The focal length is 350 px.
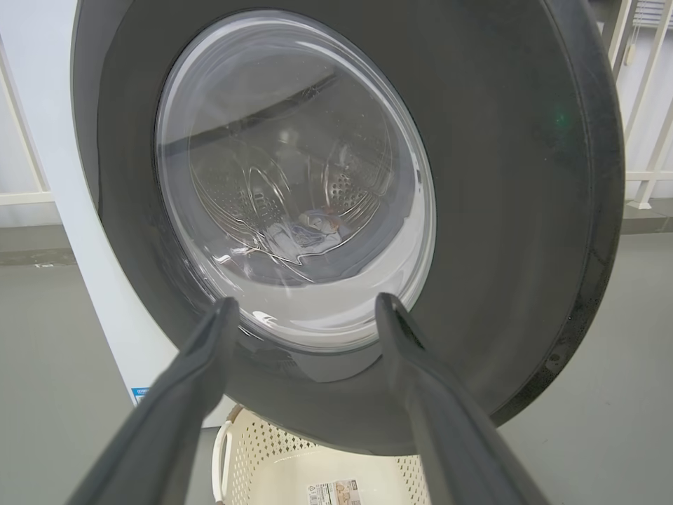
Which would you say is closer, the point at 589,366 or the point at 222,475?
the point at 222,475

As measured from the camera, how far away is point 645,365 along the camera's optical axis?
2.483 feet

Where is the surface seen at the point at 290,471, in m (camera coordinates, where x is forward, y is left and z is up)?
(0.546, 0.074, -0.352)

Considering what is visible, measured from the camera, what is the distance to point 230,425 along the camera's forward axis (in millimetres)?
471

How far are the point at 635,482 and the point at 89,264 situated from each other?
2.834 feet

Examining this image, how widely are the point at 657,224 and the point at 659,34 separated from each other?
0.668 m

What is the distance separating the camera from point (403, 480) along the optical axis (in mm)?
528

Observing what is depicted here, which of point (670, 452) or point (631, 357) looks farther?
point (631, 357)

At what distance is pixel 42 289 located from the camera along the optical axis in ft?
3.209

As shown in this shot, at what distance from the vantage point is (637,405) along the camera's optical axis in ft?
2.170

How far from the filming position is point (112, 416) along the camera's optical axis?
0.616 m

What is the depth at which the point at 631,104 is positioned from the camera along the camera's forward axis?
1234 mm

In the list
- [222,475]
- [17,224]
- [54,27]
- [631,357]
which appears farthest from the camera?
[17,224]

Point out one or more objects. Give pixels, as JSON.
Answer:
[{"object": "door", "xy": [499, 211]}]

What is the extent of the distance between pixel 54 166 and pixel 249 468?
0.496 meters

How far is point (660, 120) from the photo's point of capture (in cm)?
126.7

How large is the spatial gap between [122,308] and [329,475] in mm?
404

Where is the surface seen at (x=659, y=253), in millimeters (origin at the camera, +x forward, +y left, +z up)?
(1224, -1138, -4)
